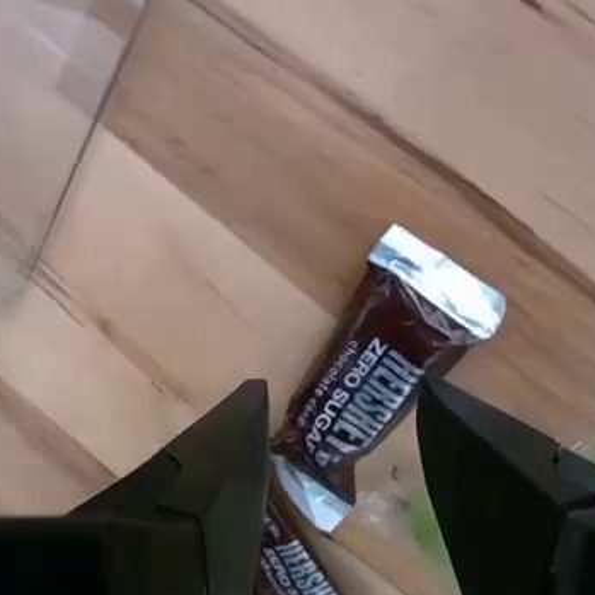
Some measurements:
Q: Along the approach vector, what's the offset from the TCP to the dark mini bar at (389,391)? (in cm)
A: 1.4 centimeters
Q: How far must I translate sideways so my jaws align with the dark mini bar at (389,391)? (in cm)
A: 0.9 centimeters right
